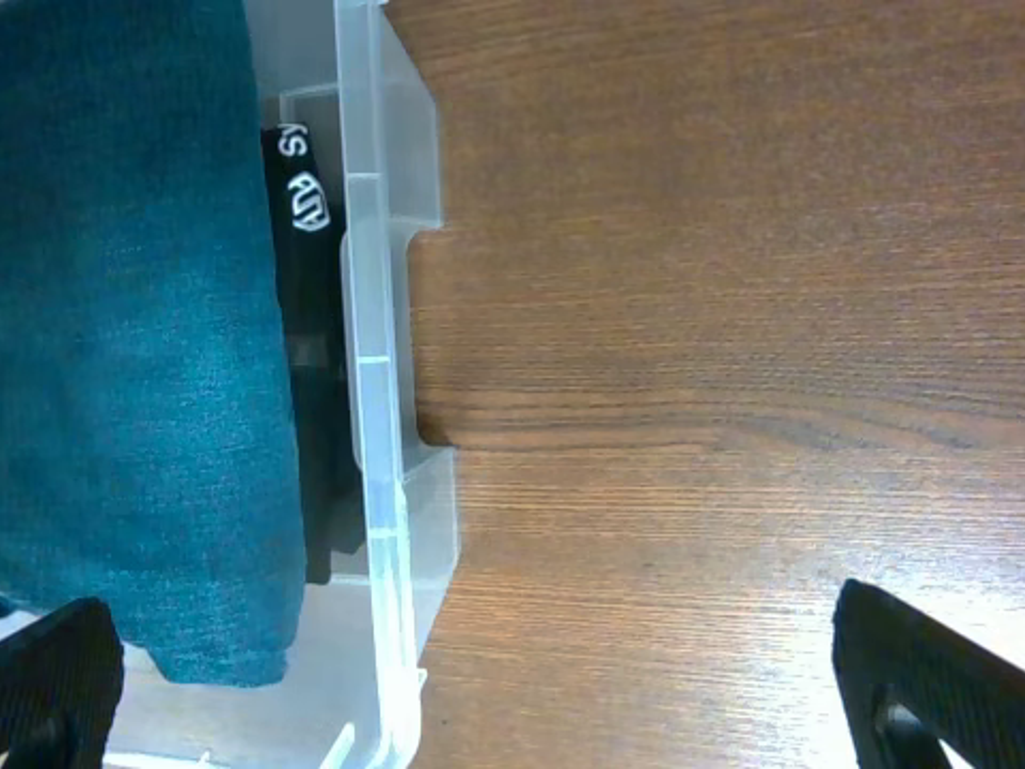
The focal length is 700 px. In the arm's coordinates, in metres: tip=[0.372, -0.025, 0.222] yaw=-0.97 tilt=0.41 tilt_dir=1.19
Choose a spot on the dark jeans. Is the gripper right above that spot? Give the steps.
Dark jeans: at (69, 321)
Spot straight below the gripper: (569, 415)
Offset right in the image ~ -0.155 m
Offset up in the image ~ 0.043 m
Image right, in the arm's axes = (cos(yaw), sin(yaw)) = (cos(-0.97), sin(-0.97)) = (0.565, -0.825)
Image up, in the arm's axes = (-sin(yaw), cos(yaw)) = (0.825, 0.565)
Move = offset right * image right + offset up * image up = -0.155 * (0.565, -0.825) + 0.043 * (0.825, 0.565) = (-0.052, 0.152) m
Goal = tip + move = (0.372, -0.025) + (-0.052, 0.152) = (0.320, 0.127) m
Distance to move = sqrt((-0.052)**2 + 0.152**2) = 0.161 m
Lined up (within 0.02 m)? 0.161 >= 0.02, so no
